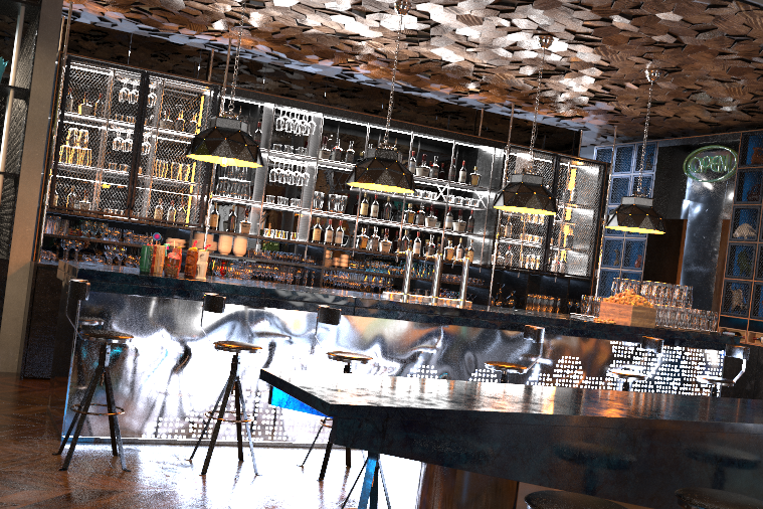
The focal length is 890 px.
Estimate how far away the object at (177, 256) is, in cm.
662.6
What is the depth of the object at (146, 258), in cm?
628.2
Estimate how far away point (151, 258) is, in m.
6.397
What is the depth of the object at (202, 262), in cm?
646.8
